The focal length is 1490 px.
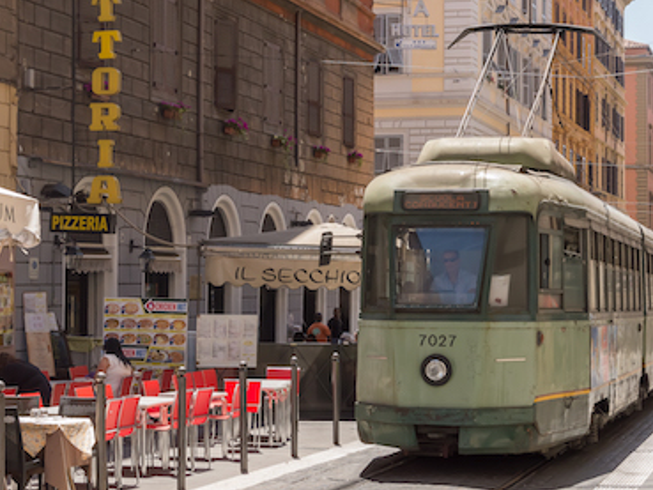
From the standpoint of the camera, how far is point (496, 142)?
52.2 feet

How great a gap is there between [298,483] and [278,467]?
146cm

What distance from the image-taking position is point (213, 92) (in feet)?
87.9

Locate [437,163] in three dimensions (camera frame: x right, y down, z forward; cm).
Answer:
(113, -83, 1509)

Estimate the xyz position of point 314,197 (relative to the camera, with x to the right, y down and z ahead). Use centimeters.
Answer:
(-27, -104, 3247)

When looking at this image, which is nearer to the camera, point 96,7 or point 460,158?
point 460,158

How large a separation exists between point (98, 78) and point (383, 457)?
25.5ft

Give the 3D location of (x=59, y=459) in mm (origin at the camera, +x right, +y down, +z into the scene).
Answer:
(-2095, 1679, 11757)

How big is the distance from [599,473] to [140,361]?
23.6 feet

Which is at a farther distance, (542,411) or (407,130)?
(407,130)

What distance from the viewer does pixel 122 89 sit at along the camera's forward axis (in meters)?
22.9

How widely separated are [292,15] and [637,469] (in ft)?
57.7

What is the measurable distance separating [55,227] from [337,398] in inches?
197

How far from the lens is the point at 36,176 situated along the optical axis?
66.7 feet

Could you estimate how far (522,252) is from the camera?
1438cm

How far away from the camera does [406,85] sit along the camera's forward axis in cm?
4608

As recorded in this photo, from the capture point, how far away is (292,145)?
101 feet

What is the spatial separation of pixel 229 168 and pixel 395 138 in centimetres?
1927

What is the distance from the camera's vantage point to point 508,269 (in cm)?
1430

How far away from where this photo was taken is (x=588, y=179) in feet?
236

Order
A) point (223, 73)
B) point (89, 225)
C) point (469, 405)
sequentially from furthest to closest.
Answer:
point (223, 73)
point (89, 225)
point (469, 405)

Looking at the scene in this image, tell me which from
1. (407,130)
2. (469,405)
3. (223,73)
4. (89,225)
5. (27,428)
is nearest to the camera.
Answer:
(27,428)

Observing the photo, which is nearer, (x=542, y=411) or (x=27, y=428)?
(x=27, y=428)
